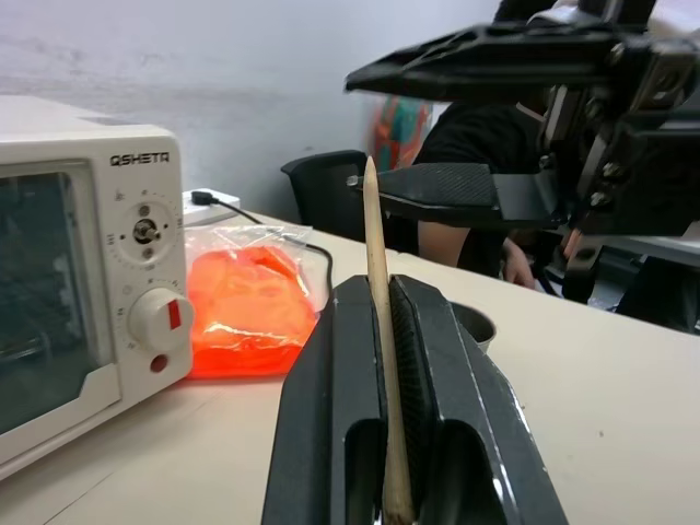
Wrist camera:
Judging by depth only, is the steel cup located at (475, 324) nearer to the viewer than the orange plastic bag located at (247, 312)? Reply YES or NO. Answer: YES.
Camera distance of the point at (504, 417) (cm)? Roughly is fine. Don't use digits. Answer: Six centimetres.
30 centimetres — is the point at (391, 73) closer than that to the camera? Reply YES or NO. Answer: YES.
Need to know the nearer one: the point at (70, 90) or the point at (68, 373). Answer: The point at (68, 373).
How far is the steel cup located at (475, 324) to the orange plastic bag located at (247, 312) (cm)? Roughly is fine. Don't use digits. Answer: Nineteen centimetres.
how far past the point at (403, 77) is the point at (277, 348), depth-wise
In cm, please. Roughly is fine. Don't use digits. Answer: Twenty-three centimetres.
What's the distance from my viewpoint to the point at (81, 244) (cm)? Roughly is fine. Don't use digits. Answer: Twenty-two centimetres.
